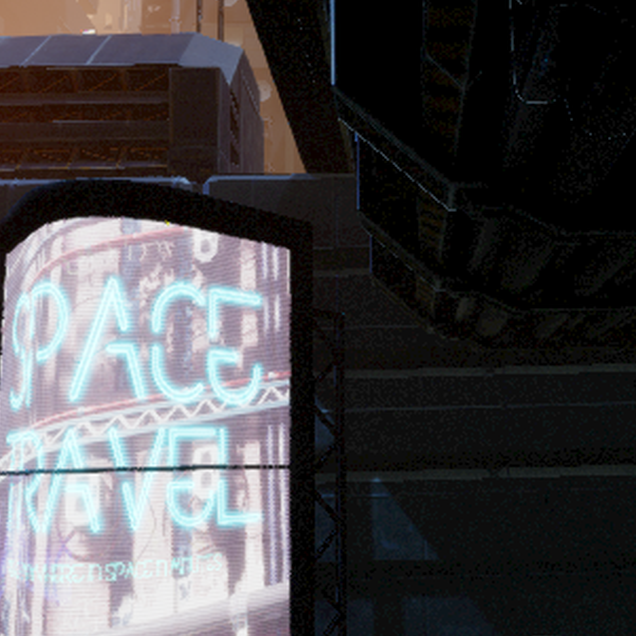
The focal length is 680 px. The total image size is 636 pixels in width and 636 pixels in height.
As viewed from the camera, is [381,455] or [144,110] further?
[144,110]

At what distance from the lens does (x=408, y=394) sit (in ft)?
19.6

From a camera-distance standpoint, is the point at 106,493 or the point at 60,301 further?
the point at 60,301

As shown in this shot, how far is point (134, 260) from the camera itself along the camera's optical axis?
6.66 metres

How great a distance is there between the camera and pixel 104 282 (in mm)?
6592

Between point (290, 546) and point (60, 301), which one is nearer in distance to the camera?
point (290, 546)

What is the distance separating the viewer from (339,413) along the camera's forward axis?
19.6 feet

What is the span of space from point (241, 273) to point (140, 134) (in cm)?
199

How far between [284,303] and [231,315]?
1.61 feet

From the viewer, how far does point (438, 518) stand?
5.69 m

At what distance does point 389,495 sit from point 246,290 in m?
2.27

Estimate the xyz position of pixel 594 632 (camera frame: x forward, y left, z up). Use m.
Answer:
(5.48, -2.45, -2.79)

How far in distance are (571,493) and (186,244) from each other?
165 inches

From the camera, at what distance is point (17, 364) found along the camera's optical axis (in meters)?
6.59

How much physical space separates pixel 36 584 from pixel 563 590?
4.69 metres

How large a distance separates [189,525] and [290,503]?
1.21 m

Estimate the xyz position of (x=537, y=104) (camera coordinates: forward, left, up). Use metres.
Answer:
(2.14, -0.71, 0.67)

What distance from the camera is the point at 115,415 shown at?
630 centimetres

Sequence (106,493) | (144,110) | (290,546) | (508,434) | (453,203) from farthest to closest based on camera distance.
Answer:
(144,110)
(106,493)
(508,434)
(290,546)
(453,203)

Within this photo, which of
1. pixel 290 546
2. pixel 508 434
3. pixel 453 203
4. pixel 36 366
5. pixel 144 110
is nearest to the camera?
pixel 453 203

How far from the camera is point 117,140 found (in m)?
7.42

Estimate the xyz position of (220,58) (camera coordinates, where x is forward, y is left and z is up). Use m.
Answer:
(8.11, 1.01, 2.87)

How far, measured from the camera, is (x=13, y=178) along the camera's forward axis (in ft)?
24.4
